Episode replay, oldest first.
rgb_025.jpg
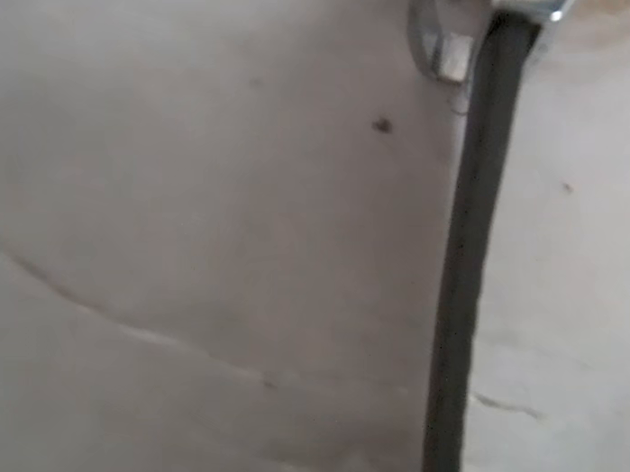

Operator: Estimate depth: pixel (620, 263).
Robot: Approximately 10.3 centimeters
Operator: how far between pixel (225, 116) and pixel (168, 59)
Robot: Approximately 1.1 centimeters
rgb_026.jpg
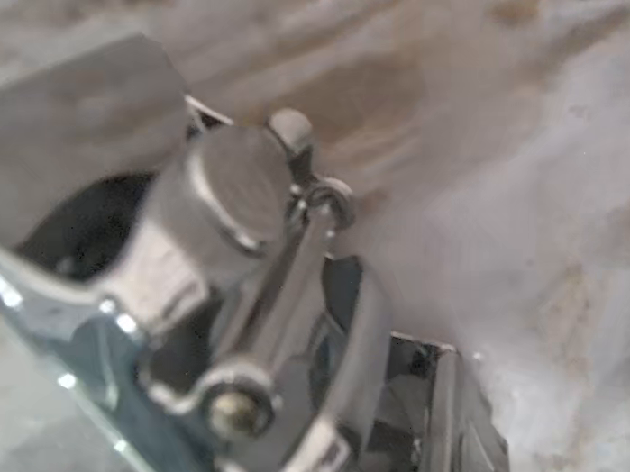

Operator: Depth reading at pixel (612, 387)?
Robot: Approximately 9.9 centimeters
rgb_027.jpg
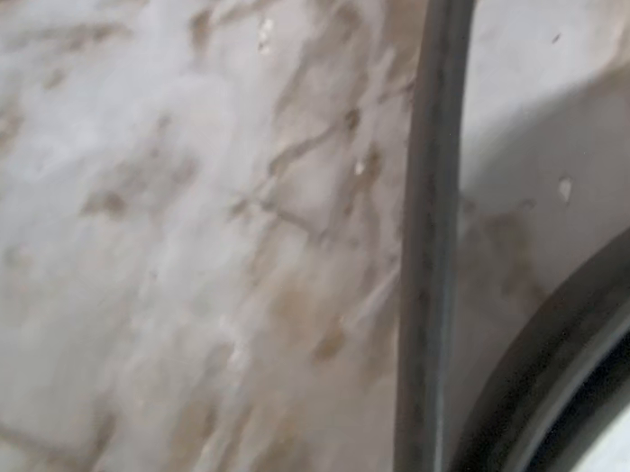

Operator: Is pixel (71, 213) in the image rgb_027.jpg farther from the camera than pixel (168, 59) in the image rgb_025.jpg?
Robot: Yes
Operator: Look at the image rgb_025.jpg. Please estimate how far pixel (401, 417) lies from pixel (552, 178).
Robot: Approximately 4.6 centimeters
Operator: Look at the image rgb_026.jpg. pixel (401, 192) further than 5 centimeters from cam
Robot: Yes
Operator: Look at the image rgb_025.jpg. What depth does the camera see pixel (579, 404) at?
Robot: Approximately 10.1 centimeters
